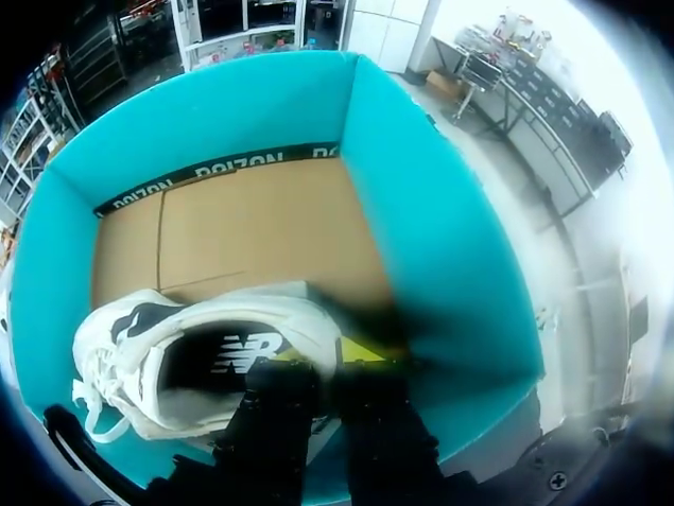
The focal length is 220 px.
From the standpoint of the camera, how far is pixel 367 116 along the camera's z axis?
185mm

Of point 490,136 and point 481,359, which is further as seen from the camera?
point 490,136

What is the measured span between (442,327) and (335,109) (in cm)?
23.9

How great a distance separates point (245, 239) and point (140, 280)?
0.148m

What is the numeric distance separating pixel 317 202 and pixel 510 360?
0.235 metres

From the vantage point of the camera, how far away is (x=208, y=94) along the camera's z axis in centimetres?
14.7

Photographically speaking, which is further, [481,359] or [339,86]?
[339,86]

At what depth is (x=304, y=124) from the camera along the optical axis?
22.3cm

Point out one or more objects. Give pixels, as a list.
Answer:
- white shoe [137,338]

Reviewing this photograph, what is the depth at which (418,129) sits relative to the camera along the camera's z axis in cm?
12.8

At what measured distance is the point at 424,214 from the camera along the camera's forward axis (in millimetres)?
151

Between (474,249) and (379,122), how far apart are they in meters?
0.134

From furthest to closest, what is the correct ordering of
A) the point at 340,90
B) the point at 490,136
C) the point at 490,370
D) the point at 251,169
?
the point at 490,136
the point at 251,169
the point at 340,90
the point at 490,370

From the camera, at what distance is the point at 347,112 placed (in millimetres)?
222

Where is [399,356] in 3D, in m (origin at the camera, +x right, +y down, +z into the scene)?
(0.062, 0.102, 0.197)

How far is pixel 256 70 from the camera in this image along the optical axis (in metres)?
0.143

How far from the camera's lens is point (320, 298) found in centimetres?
21.2

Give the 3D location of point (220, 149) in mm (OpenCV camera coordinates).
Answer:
(-135, -122, 216)
